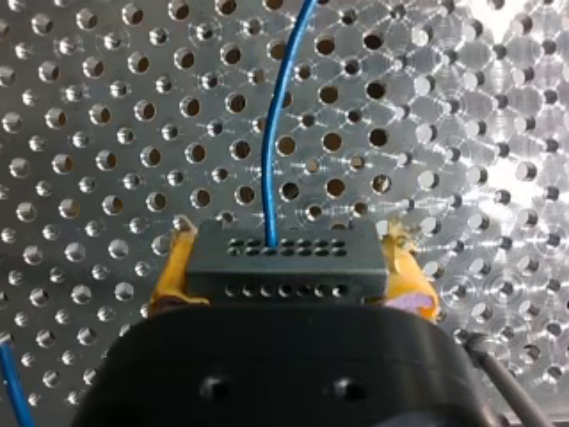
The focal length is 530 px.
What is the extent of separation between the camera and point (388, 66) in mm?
225

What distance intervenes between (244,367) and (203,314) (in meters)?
0.014

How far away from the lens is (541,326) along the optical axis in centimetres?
23.5

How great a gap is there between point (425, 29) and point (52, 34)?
6.25 inches

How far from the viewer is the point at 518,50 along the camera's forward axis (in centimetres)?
22.1

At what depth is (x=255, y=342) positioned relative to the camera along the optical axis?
80mm

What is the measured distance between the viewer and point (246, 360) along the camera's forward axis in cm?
7.7

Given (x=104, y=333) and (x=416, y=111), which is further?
(x=104, y=333)

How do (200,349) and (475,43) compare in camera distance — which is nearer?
(200,349)

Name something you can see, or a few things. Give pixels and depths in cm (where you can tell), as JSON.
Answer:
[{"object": "dark connector block", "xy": [287, 255], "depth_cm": 12.0}, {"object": "blue cable", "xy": [271, 134]}]

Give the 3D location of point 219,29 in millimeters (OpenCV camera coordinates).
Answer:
(-27, -78, 227)

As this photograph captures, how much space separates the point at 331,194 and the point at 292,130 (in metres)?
0.033

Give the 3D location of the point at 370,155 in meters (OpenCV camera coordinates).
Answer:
(0.037, -0.025, 0.230)

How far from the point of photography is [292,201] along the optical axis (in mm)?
235

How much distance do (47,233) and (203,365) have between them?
195mm

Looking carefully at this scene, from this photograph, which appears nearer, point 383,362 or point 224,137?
point 383,362

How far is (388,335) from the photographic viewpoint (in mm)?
81

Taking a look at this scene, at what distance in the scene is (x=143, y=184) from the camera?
0.238 m
